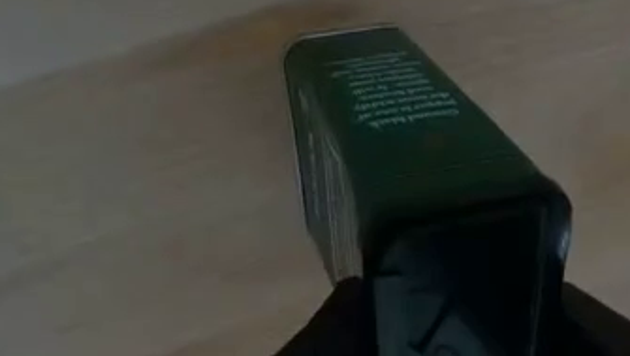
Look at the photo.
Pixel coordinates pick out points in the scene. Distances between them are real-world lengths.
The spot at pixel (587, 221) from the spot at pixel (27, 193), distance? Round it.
16 centimetres.

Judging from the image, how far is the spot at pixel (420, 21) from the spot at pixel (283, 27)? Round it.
3 centimetres.

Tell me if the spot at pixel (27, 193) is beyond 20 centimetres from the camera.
No.

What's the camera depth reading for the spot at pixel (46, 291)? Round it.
17 centimetres.

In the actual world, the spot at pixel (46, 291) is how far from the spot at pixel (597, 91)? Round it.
16 centimetres.

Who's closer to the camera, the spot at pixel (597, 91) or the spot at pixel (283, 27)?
The spot at pixel (283, 27).

